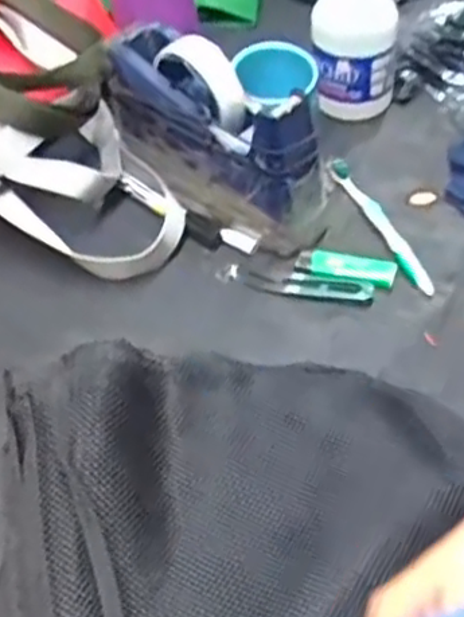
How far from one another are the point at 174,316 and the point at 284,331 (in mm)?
87

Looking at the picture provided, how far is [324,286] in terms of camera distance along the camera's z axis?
61.5 cm

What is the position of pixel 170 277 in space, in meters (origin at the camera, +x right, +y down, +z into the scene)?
(-0.049, -0.023, 0.635)

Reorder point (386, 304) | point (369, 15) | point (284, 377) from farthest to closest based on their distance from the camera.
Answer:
point (369, 15)
point (386, 304)
point (284, 377)

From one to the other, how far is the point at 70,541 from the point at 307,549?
0.434ft

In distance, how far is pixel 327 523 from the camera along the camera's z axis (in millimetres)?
444

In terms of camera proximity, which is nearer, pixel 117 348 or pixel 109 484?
pixel 109 484

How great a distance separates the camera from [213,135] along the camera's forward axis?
0.627 metres

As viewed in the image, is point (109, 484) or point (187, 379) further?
point (187, 379)

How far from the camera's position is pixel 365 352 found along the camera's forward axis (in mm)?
565

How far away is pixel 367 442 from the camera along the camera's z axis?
0.486 metres

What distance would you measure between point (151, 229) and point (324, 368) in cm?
20.3

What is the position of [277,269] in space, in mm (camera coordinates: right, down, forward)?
(37, -31, 634)

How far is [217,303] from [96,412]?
0.190m

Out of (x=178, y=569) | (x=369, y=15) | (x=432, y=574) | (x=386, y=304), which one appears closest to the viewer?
(x=432, y=574)

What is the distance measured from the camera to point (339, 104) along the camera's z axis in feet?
2.475

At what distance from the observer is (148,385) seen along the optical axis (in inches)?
19.56

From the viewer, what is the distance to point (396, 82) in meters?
0.783

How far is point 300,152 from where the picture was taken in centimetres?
59.4

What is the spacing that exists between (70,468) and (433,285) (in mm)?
326

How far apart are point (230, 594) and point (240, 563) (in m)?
0.020

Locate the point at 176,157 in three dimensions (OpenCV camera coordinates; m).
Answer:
(-0.044, -0.121, 0.666)

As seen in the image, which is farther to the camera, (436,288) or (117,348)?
(436,288)
